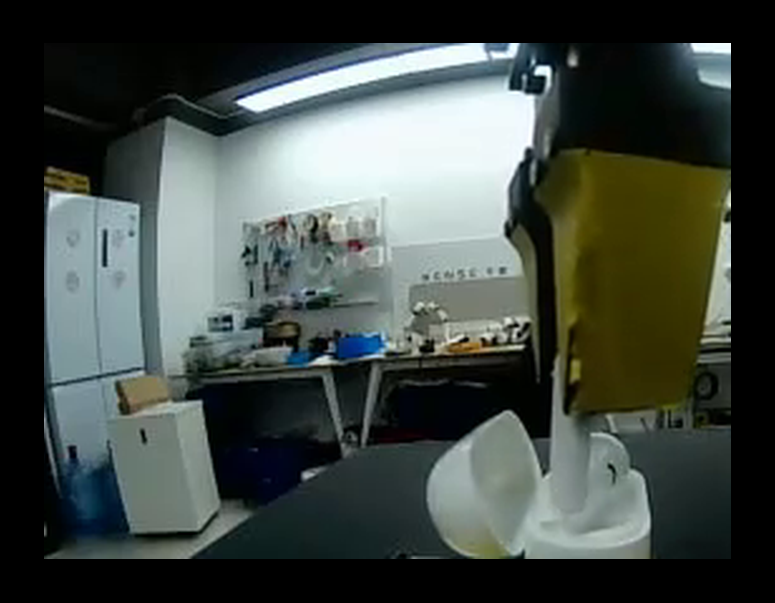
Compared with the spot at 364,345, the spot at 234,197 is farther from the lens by 90 cm.
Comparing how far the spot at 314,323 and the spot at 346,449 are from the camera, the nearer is the spot at 346,449.
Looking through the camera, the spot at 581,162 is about 6 cm away.
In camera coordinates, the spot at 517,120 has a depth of 310 cm.
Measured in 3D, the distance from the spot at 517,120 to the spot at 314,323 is 183 cm.
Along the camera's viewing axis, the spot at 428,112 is 334 cm out.
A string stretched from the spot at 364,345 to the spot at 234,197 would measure 175 cm.
